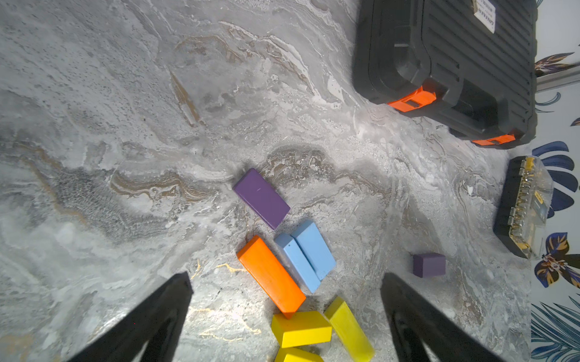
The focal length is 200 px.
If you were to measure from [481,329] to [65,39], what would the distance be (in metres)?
0.72

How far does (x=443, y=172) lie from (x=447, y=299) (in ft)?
0.69

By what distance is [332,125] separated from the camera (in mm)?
271

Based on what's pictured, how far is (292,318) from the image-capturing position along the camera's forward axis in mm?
223

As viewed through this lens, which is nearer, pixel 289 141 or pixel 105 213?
pixel 105 213

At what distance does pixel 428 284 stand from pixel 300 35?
1.352ft

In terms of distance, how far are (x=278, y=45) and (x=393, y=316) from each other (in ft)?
0.85

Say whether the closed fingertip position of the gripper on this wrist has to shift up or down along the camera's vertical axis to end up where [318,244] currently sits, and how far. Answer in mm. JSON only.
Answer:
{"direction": "down", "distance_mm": 29}

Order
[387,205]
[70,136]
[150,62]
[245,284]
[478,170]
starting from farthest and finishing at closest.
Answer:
[478,170], [387,205], [245,284], [150,62], [70,136]

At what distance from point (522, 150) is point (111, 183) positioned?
827 millimetres

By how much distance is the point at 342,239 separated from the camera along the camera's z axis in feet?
0.89

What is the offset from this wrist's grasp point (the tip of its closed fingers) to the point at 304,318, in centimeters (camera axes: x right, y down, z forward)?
(2.1, 10.3, 13.1)

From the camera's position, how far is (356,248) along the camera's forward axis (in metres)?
0.28

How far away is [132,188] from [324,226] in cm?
20.8

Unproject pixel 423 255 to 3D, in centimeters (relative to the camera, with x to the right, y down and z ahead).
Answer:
(22.2, 12.6, 32.4)

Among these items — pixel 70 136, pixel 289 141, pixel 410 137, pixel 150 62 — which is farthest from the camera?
pixel 410 137

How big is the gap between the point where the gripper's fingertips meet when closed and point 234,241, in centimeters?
12.9

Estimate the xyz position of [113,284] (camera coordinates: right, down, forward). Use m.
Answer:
(-0.144, 0.089, 0.170)

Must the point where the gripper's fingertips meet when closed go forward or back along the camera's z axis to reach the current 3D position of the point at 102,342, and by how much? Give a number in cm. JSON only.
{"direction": "back", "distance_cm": 3.7}

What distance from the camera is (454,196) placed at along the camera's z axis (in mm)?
381

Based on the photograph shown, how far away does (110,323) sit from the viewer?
16.8 centimetres

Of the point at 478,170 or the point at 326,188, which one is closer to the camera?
the point at 326,188

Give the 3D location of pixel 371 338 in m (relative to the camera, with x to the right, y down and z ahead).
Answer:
(0.120, 0.219, 0.283)

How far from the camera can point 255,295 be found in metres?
0.22

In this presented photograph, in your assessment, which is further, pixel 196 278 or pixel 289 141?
pixel 289 141

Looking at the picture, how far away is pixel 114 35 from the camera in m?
0.18

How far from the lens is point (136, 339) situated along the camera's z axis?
0.209 feet
